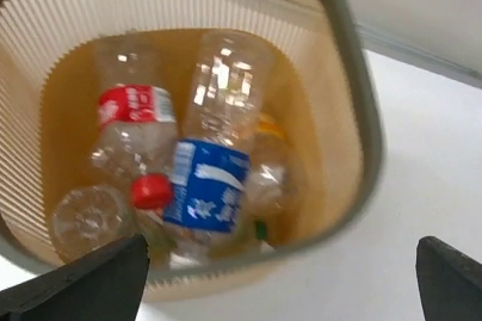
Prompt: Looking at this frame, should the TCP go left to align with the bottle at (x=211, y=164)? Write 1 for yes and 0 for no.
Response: 1

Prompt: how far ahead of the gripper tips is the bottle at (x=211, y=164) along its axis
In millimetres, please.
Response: Something like 164 mm.

